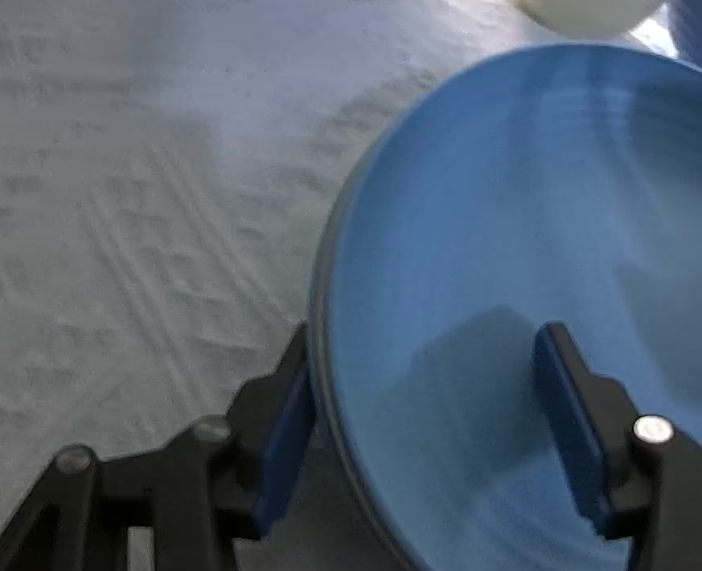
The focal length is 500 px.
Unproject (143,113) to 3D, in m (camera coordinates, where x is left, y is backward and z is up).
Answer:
(0.082, -0.170, 0.062)

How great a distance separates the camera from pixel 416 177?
136 millimetres

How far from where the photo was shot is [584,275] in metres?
0.142

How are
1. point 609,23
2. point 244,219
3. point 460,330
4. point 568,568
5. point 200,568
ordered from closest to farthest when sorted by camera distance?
point 200,568 → point 568,568 → point 460,330 → point 244,219 → point 609,23

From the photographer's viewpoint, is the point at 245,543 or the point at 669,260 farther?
the point at 669,260

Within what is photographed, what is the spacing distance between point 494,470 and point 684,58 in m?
0.308

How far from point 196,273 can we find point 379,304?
60mm

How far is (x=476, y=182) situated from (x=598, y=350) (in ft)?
0.208

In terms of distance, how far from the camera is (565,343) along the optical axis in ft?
0.352

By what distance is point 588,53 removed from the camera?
0.147m

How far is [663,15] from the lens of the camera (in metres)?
0.309

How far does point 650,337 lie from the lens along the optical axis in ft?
0.442

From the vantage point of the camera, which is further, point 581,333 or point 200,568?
point 581,333

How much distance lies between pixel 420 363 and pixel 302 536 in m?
0.055

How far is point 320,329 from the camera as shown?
105 mm

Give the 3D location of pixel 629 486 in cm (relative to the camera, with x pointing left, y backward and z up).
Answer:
(-4.4, -6.8, -3.6)

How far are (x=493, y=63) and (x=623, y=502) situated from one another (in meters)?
0.131

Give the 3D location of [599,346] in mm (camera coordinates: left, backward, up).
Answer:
(-72, -132, -20)

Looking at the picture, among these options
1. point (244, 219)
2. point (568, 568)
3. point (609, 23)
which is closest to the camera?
point (568, 568)

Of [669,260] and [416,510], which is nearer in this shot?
[416,510]

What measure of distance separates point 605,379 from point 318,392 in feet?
0.195

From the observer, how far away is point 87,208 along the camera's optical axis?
0.484 feet

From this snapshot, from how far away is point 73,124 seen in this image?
0.161m
